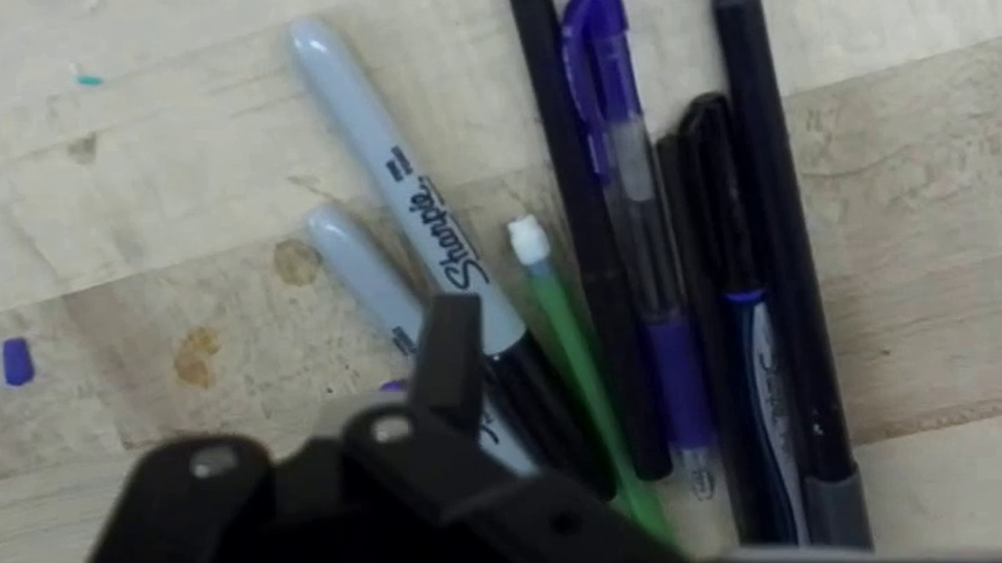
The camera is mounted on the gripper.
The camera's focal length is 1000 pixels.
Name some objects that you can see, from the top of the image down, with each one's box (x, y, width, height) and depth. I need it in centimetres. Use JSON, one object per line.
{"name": "gray sharpie marker", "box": [289, 18, 326, 481], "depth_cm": 23.9}
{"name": "black pen", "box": [675, 93, 134, 451], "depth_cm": 21.9}
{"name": "gray sharpie marker", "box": [305, 204, 232, 271], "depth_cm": 23.1}
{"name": "green mechanical pencil", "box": [508, 215, 167, 330], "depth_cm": 25.2}
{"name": "small blue plastic piece", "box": [1, 337, 35, 51], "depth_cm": 25.8}

